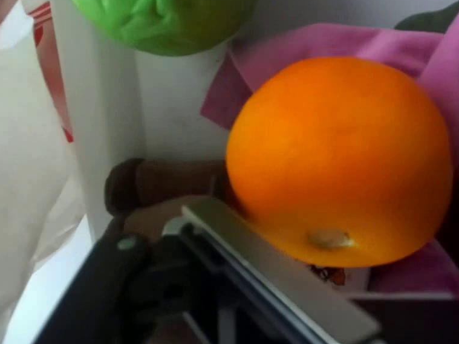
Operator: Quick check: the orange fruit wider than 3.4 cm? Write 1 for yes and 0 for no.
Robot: 1
